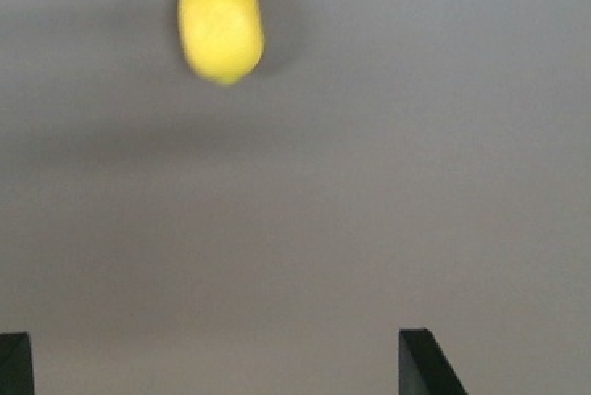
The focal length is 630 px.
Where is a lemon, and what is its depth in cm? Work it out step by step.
Pixel: (219, 16)
Edge pixels: (179, 28), (260, 15)
Size in pixels = √((260 − 179)² + (28 − 15)²) = 82 px
True size ≈ 6.1 cm
Depth = focal length × true size ÷ size in pixels = 630 × 6.1 ÷ 82 = 46.9 cm
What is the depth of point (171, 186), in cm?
54.6
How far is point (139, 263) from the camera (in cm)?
56.6
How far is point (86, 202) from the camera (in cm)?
55.2
